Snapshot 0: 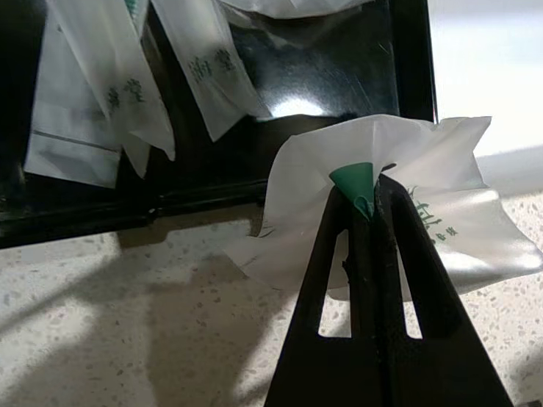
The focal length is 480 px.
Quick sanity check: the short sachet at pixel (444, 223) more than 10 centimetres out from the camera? Yes
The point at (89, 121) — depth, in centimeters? 22.4 centimetres
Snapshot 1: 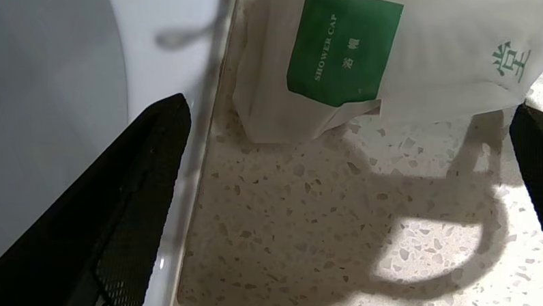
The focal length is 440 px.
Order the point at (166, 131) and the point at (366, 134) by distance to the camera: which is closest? The point at (166, 131)
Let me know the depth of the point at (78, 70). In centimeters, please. 94.0 centimetres
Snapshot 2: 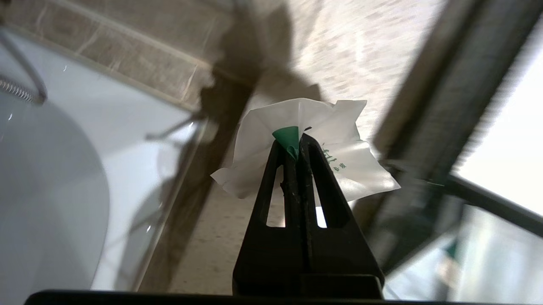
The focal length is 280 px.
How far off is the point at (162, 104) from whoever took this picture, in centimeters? 42.9 centimetres
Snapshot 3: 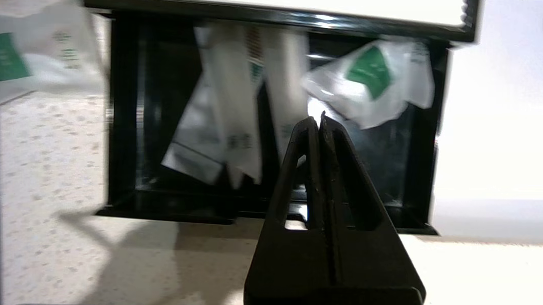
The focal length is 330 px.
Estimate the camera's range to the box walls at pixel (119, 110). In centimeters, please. 22.0 centimetres
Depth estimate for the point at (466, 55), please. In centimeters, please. 25.1 centimetres
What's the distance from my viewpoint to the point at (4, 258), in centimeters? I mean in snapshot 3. 26.8 centimetres
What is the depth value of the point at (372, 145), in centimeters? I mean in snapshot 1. 15.4 centimetres
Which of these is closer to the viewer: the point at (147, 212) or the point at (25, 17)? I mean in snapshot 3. The point at (147, 212)
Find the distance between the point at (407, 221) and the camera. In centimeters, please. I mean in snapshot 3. 22.1 centimetres
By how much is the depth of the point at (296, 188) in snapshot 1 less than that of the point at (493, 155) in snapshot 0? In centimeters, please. 8.5 centimetres
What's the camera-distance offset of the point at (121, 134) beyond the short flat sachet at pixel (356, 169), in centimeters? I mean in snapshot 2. 29.4 centimetres
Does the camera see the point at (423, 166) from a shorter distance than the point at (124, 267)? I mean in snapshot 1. No
